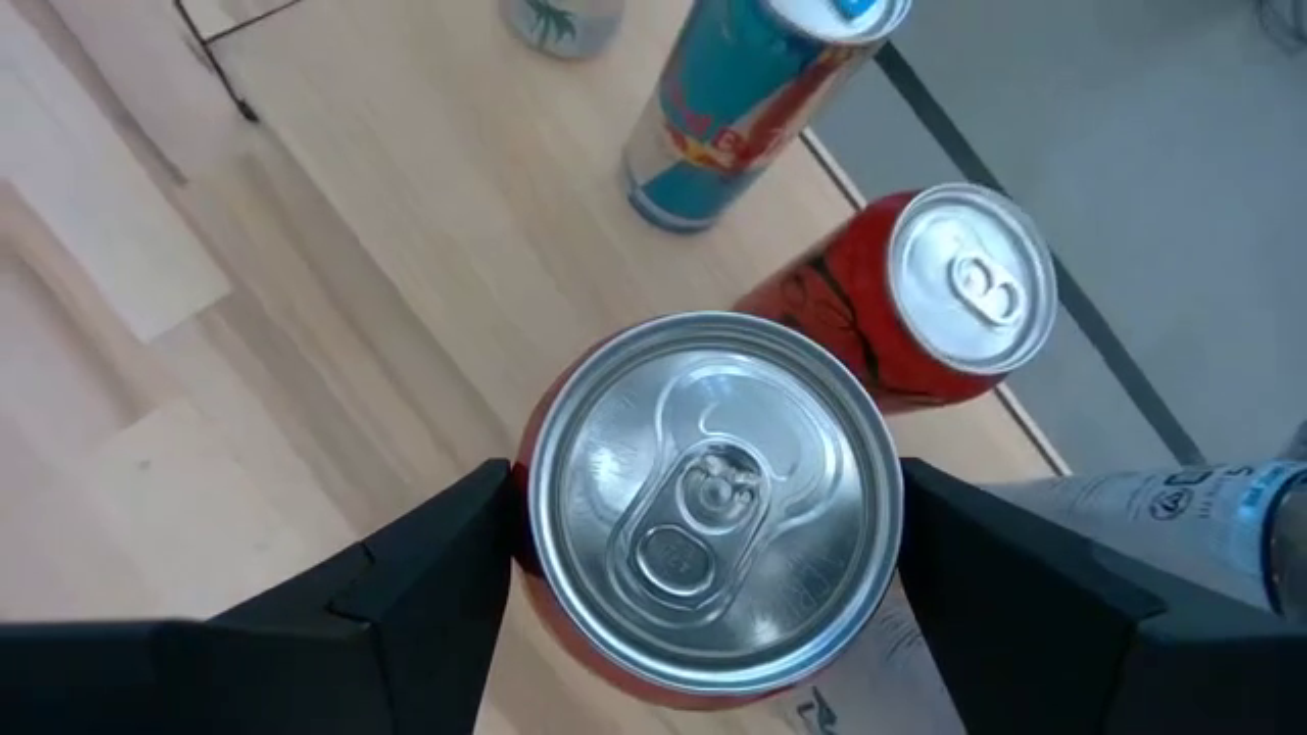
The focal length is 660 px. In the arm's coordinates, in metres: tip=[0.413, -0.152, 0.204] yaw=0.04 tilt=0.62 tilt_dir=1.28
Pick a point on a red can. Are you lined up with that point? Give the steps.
Red can: at (713, 513)
Spot straight below the gripper: (711, 484)
Gap right in the picture ≈ -0.003 m
Gap up in the picture ≈ -0.006 m
Picture right, in the arm's axes = (cos(yaw), sin(yaw)) = (cos(0.04), sin(0.04)) = (0.999, 0.040)
Picture up, in the arm's axes = (-sin(yaw), cos(yaw)) = (-0.040, 0.999)
Move = gap right · picture right + gap up · picture up = -0.003 · (0.999, 0.040) + (-0.006) · (-0.040, 0.999) = (-0.003, -0.006) m
New position = tip + move = (0.413, -0.152) + (-0.003, -0.006) = (0.410, -0.158) m
Distance to move = √((-0.003)² + (-0.006)²) = 0.007 m
Lined up (within 0.02 m)? 0.007 < 0.02, so yes
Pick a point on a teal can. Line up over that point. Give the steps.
Teal can: at (746, 103)
Spot straight below the gripper: (711, 484)
Gap right in the picture ≈ 0.033 m
Gap up in the picture ≈ 0.116 m
Picture right, in the arm's axes = (cos(yaw), sin(yaw)) = (cos(0.04), sin(0.04)) = (0.999, 0.040)
Picture up, in the arm's axes = (-sin(yaw), cos(yaw)) = (-0.040, 0.999)
Move = gap right · picture right + gap up · picture up = 0.033 · (0.999, 0.040) + 0.116 · (-0.040, 0.999) = (0.028, 0.117) m
New position = tip + move = (0.413, -0.152) + (0.028, 0.117) = (0.441, -0.035) m
Distance to move = √(0.028² + 0.117²) = 0.120 m
Lined up already (within 0.02 m)? 0.120 ≥ 0.02, so no
